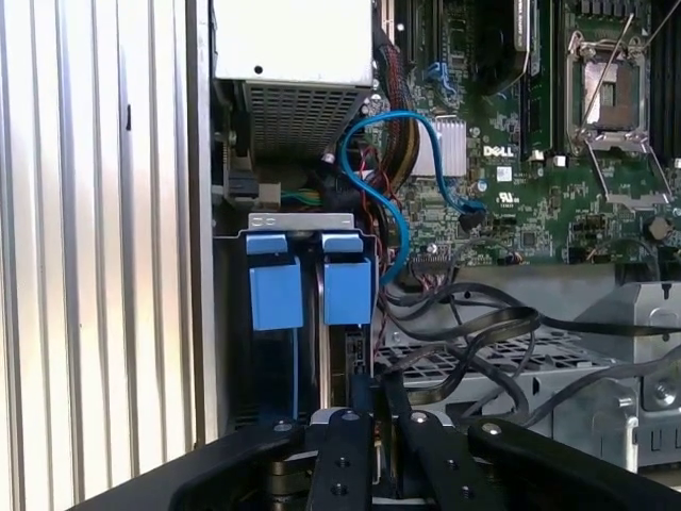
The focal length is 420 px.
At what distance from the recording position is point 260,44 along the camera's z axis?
161 millimetres

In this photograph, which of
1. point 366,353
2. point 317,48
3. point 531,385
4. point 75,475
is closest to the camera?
point 317,48

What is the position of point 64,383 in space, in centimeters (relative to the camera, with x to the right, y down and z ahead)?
(-19.6, 8.7, 29.7)

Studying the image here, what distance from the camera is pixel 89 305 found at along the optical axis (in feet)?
0.98

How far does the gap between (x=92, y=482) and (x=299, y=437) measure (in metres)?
0.29

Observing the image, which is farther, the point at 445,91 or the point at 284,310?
the point at 445,91

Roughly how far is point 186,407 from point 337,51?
0.27m

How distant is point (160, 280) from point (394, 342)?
7.23 inches

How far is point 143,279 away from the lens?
12.08 inches

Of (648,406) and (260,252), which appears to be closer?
(260,252)

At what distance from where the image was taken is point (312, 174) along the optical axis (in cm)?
28.2

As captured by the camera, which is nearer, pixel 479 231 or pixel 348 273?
pixel 348 273

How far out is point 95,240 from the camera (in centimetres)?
30.0

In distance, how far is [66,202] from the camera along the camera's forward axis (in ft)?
0.97

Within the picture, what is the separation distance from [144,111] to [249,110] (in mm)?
156

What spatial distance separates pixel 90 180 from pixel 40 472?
0.688 ft

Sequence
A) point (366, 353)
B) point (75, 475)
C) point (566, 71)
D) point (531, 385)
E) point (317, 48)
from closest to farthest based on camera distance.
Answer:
1. point (317, 48)
2. point (366, 353)
3. point (531, 385)
4. point (75, 475)
5. point (566, 71)

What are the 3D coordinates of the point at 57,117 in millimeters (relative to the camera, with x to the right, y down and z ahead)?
(-198, -101, 293)

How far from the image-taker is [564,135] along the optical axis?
1.126 ft

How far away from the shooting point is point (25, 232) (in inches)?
11.40

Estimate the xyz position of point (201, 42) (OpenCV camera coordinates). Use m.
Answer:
(-0.051, -0.081, 0.154)

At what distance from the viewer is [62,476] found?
0.30 m

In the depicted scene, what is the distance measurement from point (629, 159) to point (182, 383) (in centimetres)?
41.3
